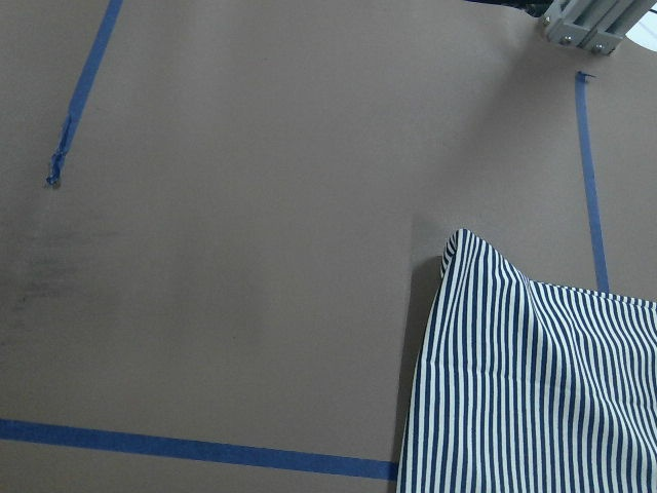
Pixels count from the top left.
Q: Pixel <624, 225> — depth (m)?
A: 0.379
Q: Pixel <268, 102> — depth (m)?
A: 0.362
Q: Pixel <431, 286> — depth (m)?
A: 0.333
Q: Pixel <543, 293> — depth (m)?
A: 0.345
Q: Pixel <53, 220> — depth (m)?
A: 0.302
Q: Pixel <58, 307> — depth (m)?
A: 0.283
